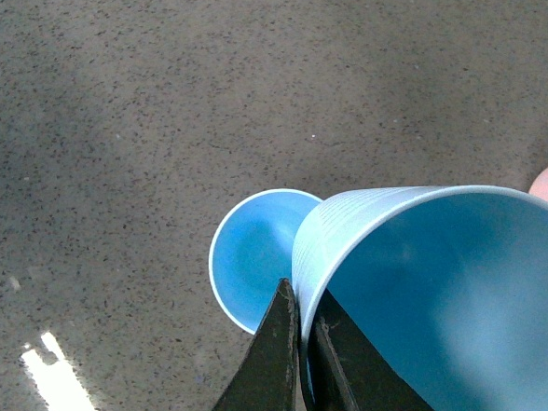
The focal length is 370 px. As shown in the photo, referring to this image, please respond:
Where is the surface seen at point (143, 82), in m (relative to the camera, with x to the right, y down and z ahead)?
(-0.097, -0.092, 0.274)

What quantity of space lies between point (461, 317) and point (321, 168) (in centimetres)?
16.7

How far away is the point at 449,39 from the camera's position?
32.2 cm

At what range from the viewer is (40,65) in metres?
0.263

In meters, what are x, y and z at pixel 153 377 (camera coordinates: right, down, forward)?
(-0.080, 0.114, 0.244)

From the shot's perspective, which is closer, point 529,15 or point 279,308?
point 279,308

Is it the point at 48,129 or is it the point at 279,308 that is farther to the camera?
the point at 48,129

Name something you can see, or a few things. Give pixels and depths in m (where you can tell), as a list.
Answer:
- held cup (417, 285): 0.152 m
- standing cup (251, 257)

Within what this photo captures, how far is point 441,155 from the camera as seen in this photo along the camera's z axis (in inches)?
11.89

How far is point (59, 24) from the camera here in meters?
0.270

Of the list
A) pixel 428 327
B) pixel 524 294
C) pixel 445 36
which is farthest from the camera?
pixel 445 36

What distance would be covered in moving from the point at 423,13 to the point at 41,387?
40.7 cm

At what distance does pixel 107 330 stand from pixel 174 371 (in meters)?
0.052

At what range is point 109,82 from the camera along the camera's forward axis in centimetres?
26.9

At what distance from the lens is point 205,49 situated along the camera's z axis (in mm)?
285

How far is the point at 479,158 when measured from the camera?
30.7 cm

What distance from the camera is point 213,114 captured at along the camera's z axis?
27.8 centimetres

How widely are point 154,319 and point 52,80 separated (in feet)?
0.608
